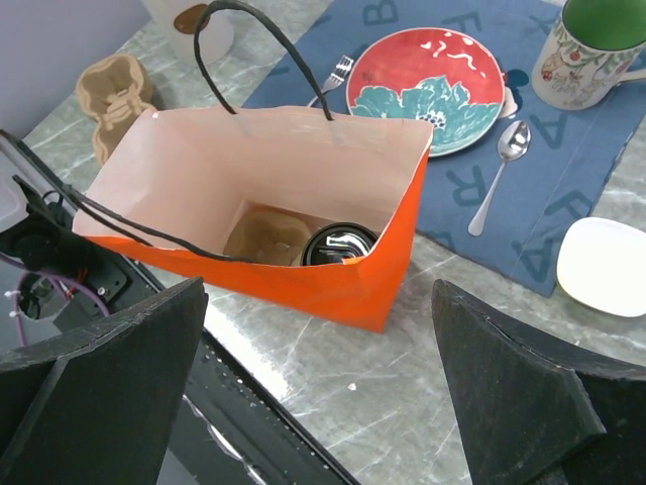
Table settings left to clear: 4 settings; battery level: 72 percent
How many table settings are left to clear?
There are 4 settings left to clear.
Estimate, in the real 3D scene, the distance from the metal spoon at (500, 172) to the round black plastic lid at (338, 246).
about 0.267 meters
Please determine whether the metal spoon at (500, 172) is closer to the camera than pixel (232, 266). Answer yes or no.
no
What is the depth value of pixel (404, 424)?
about 0.453 meters
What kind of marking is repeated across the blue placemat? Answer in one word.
Letters
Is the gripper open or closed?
The gripper is open.
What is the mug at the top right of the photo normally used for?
Holding drinks
Is the round black plastic lid at (338, 246) more remote from the camera than pixel (48, 201)? Answer yes or no.
no
